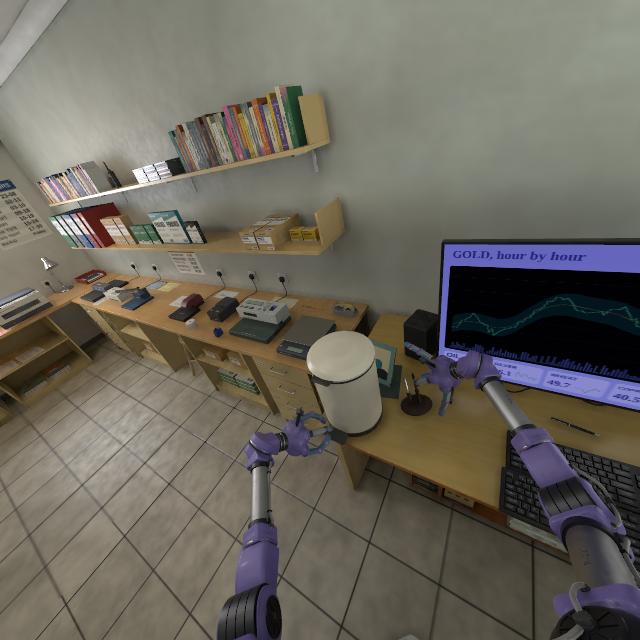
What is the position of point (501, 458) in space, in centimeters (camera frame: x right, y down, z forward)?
(61.9, 47.2, 91.7)

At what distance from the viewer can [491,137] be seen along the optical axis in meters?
0.965

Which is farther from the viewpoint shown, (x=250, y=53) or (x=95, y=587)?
(x=95, y=587)

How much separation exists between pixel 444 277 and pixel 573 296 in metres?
0.345

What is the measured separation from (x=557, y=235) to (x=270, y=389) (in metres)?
1.684

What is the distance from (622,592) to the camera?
29.2 centimetres

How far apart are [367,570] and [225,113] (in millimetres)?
2259

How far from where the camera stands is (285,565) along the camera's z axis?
140.8 cm

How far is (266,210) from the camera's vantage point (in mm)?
1674

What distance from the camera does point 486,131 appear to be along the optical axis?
3.156 ft

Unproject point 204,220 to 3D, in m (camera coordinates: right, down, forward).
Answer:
(-0.870, -0.749, 2.025)

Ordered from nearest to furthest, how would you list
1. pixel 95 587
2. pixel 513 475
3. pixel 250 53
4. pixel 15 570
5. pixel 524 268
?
1. pixel 524 268
2. pixel 513 475
3. pixel 250 53
4. pixel 95 587
5. pixel 15 570

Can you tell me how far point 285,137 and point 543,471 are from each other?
54.50 inches

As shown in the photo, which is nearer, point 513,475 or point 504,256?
point 504,256

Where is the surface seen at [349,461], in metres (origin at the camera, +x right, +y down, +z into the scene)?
(0.159, 0.762, 1.448)

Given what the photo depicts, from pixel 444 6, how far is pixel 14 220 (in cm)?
444.1

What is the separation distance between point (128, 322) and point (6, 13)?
7.796ft

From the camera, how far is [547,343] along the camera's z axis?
2.919 feet

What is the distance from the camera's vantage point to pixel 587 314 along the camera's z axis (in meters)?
0.781

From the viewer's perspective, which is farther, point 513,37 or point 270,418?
point 270,418

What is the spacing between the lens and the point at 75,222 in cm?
245.6

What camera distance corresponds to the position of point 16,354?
3.092 m

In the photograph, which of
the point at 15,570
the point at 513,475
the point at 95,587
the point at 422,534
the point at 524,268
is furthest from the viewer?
the point at 15,570
